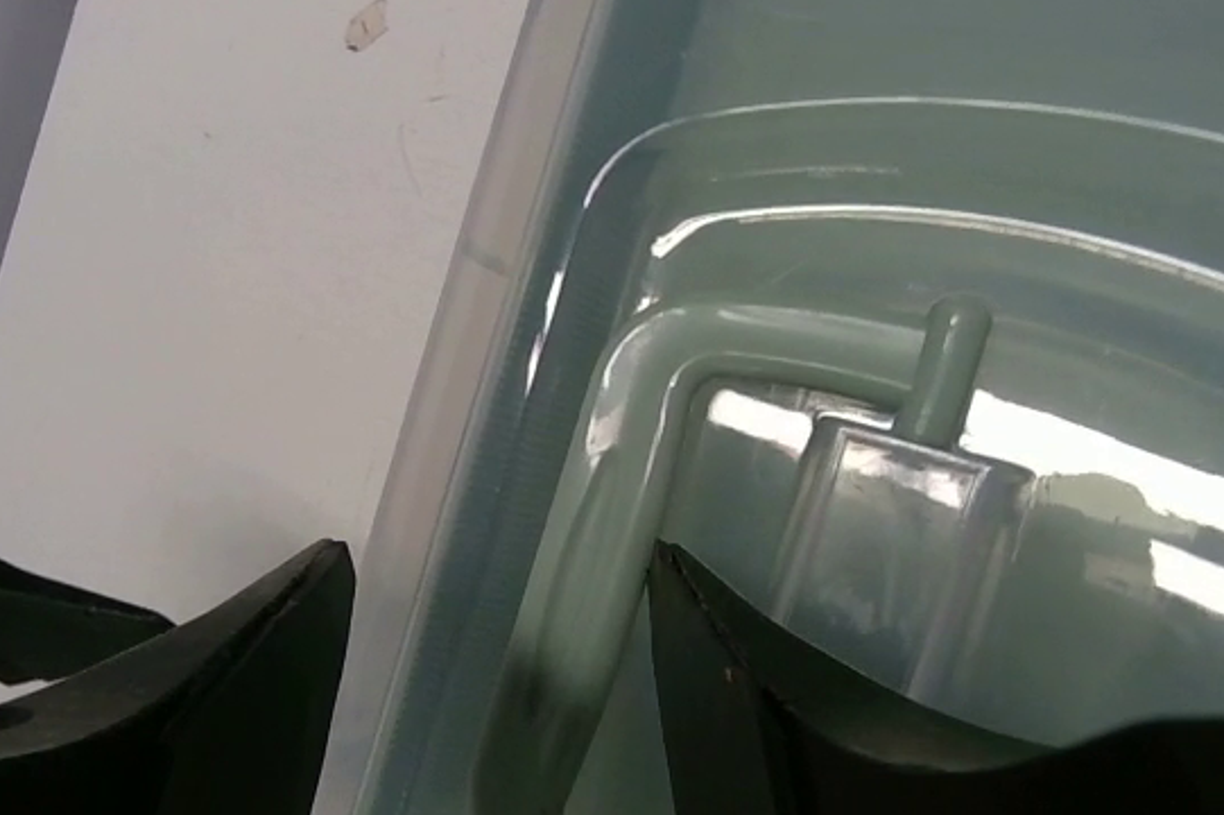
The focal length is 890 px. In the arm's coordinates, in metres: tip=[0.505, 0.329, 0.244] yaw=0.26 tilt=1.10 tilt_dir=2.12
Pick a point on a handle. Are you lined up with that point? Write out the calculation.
Handle: pixel (605, 589)
Spot straight below the gripper: (539, 566)
Gap right in the picture ≈ 0.013 m
Gap up in the picture ≈ -0.005 m
Picture right, in the arm's axes = (cos(yaw), sin(yaw)) = (cos(0.26), sin(0.26)) = (0.966, 0.257)
Picture up, in the arm's axes = (-sin(yaw), cos(yaw)) = (-0.257, 0.966)
Move = gap right × picture right + gap up × picture up = 0.013 × (0.966, 0.257) + (-0.005) × (-0.257, 0.966) = (0.014, -0.001) m
New position = tip + move = (0.505, 0.329) + (0.014, -0.001) = (0.519, 0.328) m
Length of the move = √(0.014² + (-0.001)²) = 0.014 m
Lined up (within 0.02 m)? 0.014 < 0.02, so yes
